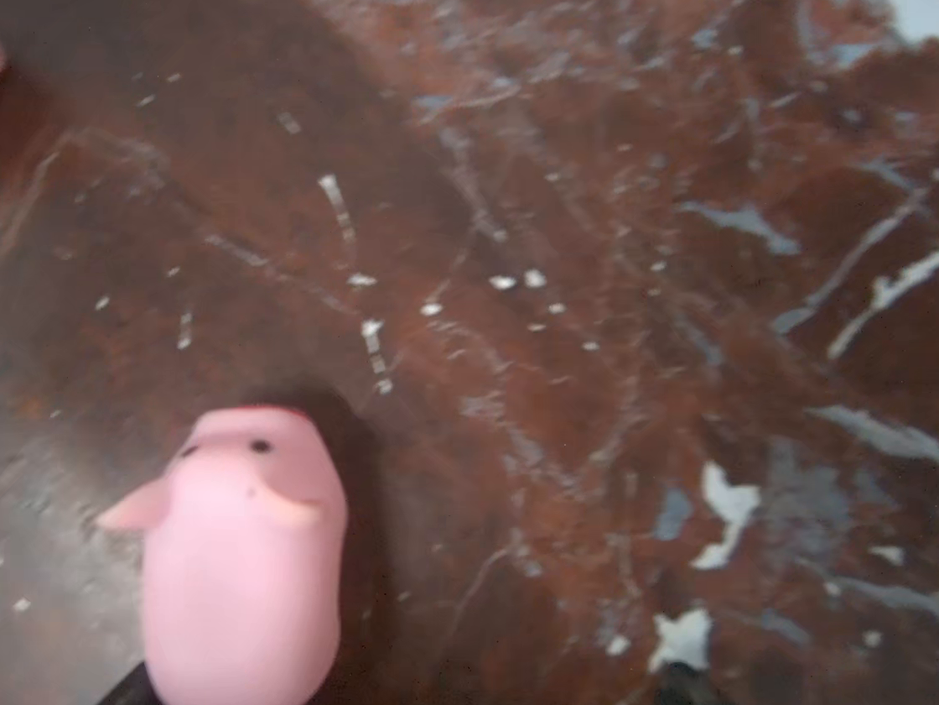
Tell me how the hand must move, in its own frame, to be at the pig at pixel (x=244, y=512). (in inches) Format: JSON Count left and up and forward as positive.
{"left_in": 0.9, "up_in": 1.3, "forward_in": 0.1}
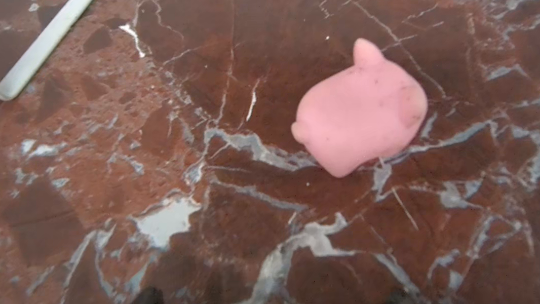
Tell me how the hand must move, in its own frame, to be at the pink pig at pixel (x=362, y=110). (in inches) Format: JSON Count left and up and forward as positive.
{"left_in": -1.2, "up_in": 1.5, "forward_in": 1.4}
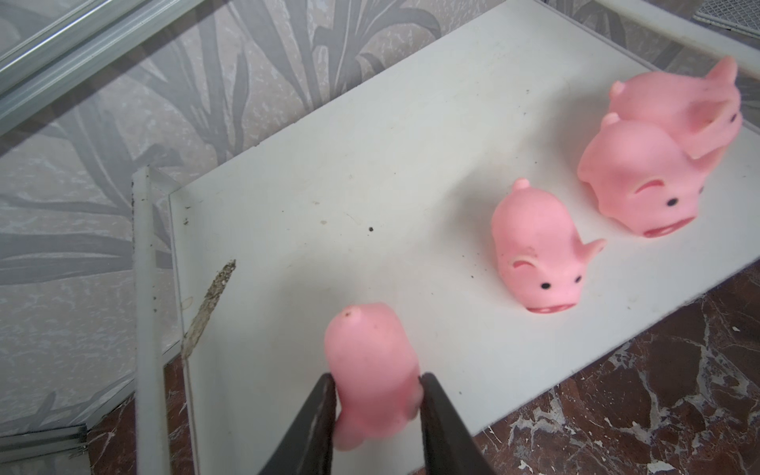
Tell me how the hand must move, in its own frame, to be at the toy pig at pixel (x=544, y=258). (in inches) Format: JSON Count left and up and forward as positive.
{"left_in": -2.4, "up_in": 1.5, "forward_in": 0.8}
